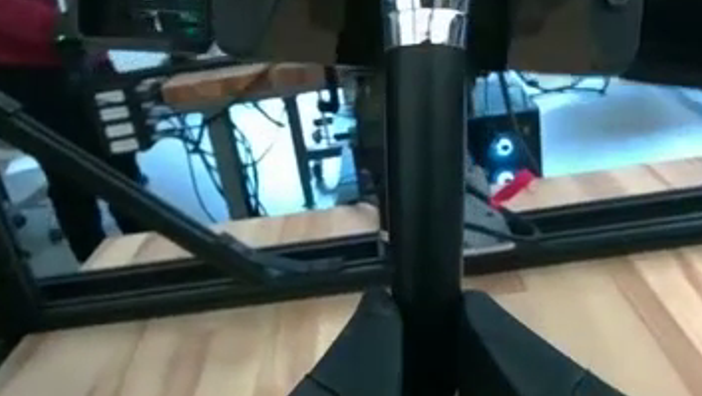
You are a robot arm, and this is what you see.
Can you see whether the dark handle at <422, 162> or pixel <681, 134> is farther from the camera?
Answer: pixel <681, 134>
Can you see whether pixel <653, 50> or pixel <571, 114> is farther from the camera?
Answer: pixel <571, 114>
Can you see whether pixel <697, 311> or pixel <193, 349> is farther from the camera?
Answer: pixel <193, 349>
